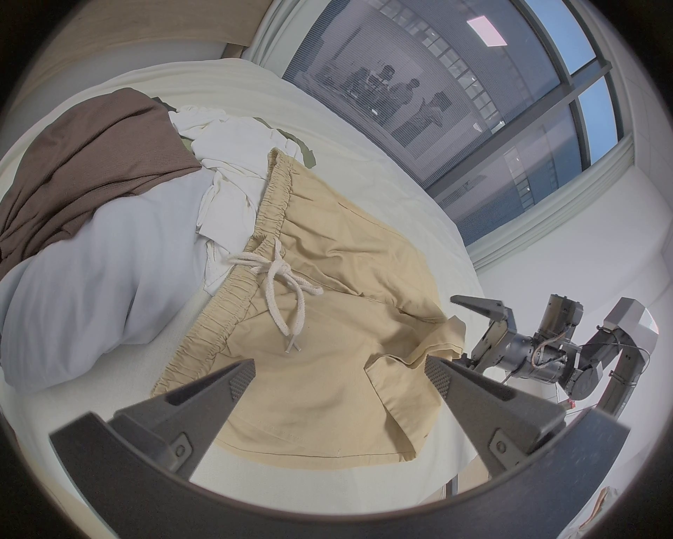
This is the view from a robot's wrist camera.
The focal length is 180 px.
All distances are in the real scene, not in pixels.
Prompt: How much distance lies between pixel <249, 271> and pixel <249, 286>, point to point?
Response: 0.7 in

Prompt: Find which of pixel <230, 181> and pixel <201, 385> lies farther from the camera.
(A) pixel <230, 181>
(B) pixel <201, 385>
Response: A

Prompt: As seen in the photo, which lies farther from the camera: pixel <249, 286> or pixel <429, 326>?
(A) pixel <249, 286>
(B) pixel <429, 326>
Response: B

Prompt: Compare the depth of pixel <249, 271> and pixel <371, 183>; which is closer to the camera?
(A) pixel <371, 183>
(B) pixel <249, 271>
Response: B

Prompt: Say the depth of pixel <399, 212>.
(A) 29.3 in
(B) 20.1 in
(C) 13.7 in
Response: B

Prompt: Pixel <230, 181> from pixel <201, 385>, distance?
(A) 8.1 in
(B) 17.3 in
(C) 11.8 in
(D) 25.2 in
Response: A

